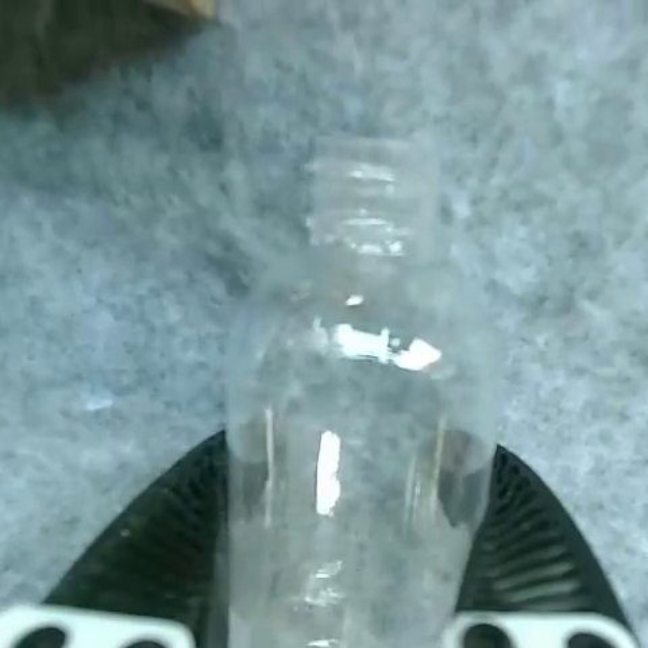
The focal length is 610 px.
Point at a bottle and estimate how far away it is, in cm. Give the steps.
Pixel: (363, 367)
Endpoints: (227, 393), (497, 393)
Span in pixels = 497 - 227 = 270 px
Real span ~ 4.9 cm
Depth = focal length * real span / span in pixels = 610 * 4.9 / 270 = 11.1 cm
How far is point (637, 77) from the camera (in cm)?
9.5
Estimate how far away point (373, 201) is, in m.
0.10
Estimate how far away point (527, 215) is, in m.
0.10
